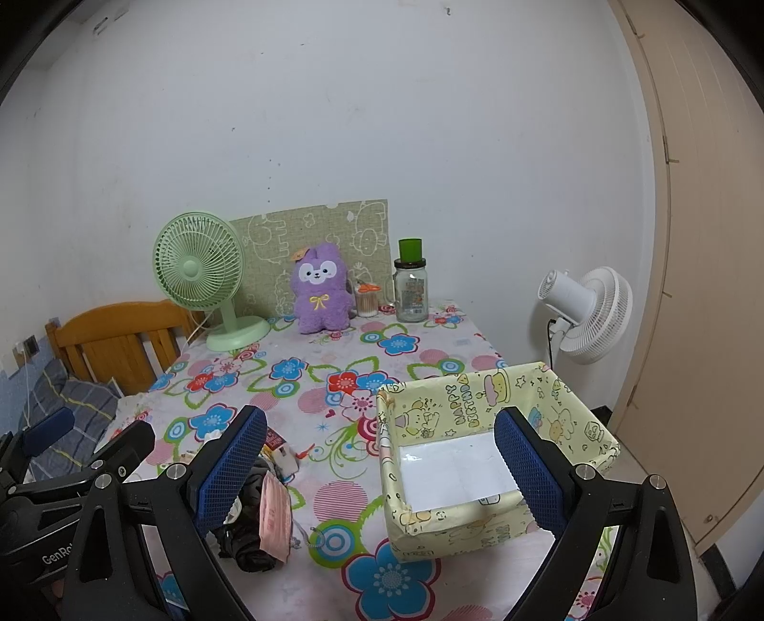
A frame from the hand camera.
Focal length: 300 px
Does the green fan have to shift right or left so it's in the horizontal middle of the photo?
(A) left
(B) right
B
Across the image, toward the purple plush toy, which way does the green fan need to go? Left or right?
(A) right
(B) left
A
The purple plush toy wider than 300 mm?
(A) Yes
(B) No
B
